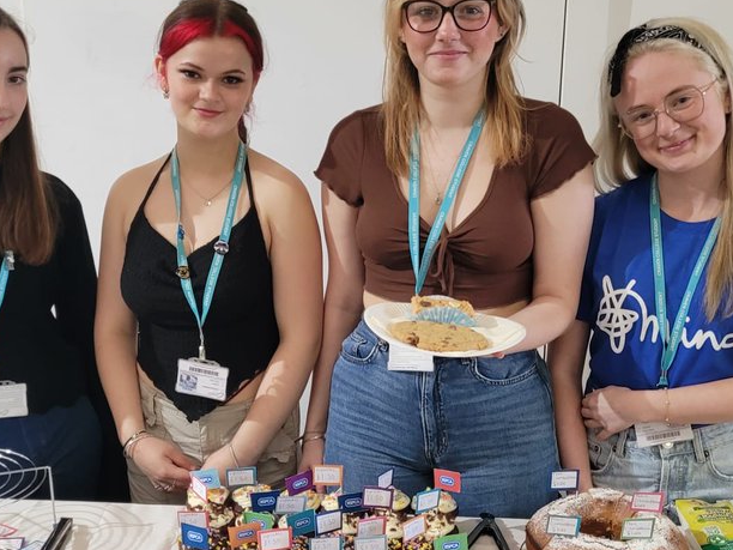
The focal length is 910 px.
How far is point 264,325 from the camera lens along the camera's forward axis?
2.16 metres

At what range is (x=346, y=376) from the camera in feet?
6.54

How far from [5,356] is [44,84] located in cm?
138

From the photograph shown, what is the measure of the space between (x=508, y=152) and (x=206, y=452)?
3.25 feet

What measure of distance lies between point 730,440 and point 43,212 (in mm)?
1671

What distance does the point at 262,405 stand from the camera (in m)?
2.12

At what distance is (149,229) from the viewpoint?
83.2 inches

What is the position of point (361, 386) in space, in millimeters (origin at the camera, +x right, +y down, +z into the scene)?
(-12, 244, 1955)

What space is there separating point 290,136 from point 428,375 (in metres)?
1.63

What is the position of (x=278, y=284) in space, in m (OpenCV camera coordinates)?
(-0.21, 0.03, 2.14)

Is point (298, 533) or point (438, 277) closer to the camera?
point (298, 533)

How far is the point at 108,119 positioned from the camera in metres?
3.23

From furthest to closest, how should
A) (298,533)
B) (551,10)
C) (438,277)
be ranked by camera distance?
(551,10) → (438,277) → (298,533)

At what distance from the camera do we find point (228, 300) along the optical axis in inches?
82.4

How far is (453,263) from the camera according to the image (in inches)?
76.2

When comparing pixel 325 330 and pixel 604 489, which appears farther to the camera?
pixel 325 330

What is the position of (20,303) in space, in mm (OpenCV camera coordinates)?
(-817, 71, 2146)

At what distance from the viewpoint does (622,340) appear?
6.68 ft

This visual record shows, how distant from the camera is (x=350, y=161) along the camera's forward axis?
79.6 inches

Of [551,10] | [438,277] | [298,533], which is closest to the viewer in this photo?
[298,533]

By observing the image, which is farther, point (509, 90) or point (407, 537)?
point (509, 90)

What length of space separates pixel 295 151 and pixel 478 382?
1636 mm

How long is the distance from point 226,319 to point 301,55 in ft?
4.51
